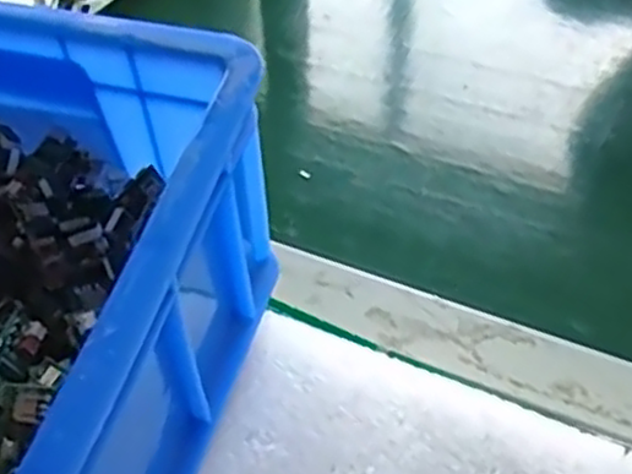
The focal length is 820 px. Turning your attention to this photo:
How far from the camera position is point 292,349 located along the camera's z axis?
35.8 cm

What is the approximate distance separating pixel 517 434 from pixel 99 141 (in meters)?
0.208

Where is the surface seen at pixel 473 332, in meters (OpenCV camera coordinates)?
(0.074, 0.045, 0.399)

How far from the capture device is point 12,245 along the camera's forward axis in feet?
1.065

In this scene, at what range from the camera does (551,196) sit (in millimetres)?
463

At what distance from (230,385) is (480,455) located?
0.102 m

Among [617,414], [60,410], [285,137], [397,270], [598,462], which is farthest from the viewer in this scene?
[285,137]

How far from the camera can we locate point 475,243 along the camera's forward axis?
0.438 m

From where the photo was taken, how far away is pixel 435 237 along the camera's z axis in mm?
442

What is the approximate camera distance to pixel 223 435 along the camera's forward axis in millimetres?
332

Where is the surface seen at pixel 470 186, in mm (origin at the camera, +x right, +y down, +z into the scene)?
(87, -29, 469)

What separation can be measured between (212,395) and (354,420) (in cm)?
5.8

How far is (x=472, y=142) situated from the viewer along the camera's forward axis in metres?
0.493

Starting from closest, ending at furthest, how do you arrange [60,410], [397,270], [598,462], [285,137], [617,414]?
1. [60,410]
2. [598,462]
3. [617,414]
4. [397,270]
5. [285,137]

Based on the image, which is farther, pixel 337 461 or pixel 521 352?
pixel 521 352

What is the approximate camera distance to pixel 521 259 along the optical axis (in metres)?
0.426

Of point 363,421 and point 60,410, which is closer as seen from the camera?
point 60,410

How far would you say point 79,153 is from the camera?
350 millimetres

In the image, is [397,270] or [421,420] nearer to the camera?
[421,420]

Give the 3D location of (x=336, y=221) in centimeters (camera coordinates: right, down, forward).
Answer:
(1.1, -0.9, 45.4)

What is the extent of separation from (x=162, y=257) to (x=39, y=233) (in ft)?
0.362

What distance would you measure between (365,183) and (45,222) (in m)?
0.203

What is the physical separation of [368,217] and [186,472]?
186 millimetres
